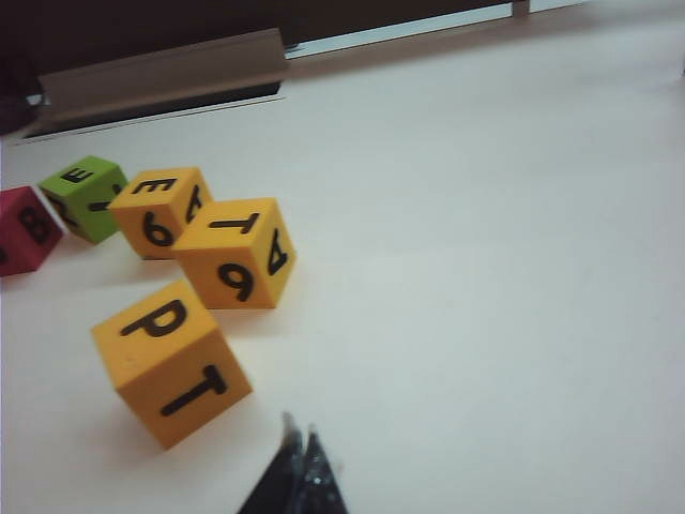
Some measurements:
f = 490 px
Operator: Direction check: does moving the red block at column 29, row 232 to the yellow cube at column 172, row 366 mean going left or right in the image?
Robot: right
Operator: Moving the lime-green block at column 81, row 190 so it sits at the yellow cube at column 172, row 366: farther from the camera, or closer to the camera?
Robot: closer
Operator: Is the lime-green block at column 81, row 190 thinner than 4 inches in width? Yes or no?
Robot: yes
